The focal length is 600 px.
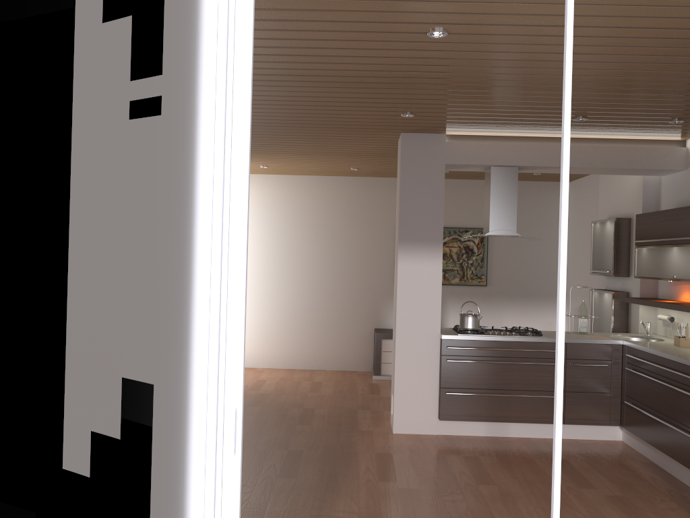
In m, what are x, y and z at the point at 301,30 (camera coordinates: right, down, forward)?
(-0.22, -1.15, 3.01)

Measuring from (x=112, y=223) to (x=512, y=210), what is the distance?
418 cm

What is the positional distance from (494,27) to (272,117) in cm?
241

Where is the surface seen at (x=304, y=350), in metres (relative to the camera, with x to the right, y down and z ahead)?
(-0.57, 1.27, 8.32)

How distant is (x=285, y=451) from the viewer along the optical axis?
4786mm

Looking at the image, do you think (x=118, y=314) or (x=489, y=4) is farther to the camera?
(x=489, y=4)

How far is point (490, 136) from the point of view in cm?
538

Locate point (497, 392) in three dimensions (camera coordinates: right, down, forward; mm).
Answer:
(1347, 1181, 5274)

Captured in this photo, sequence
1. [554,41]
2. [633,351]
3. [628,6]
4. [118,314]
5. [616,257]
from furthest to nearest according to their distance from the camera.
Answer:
[616,257]
[633,351]
[554,41]
[628,6]
[118,314]

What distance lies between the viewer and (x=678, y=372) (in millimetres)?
4286

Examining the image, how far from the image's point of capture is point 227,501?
1962 millimetres

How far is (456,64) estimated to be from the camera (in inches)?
137

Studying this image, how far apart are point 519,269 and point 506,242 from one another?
42 centimetres

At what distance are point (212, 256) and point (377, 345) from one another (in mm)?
6004

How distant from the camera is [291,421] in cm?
566

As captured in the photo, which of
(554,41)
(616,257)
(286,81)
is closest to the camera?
(554,41)

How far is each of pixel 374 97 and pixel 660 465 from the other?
3.58 metres

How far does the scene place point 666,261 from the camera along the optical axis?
16.6 feet

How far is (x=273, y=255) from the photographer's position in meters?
8.33

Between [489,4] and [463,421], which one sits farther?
[463,421]

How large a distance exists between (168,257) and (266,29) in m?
1.59

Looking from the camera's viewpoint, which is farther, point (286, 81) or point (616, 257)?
point (616, 257)

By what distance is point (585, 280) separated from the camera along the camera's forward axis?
7.58m
